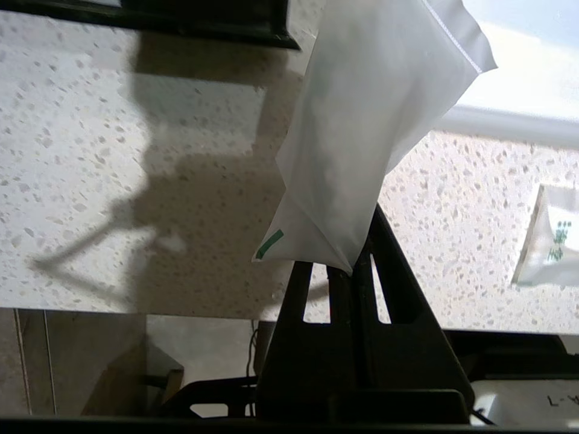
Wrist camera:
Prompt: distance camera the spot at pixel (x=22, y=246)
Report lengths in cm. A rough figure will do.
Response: 22

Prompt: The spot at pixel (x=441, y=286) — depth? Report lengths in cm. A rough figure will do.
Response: 25

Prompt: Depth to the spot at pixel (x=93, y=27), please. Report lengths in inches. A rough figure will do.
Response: 7

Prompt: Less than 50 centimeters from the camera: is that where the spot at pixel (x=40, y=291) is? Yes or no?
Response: Yes

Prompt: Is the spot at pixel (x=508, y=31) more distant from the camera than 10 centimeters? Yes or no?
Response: Yes

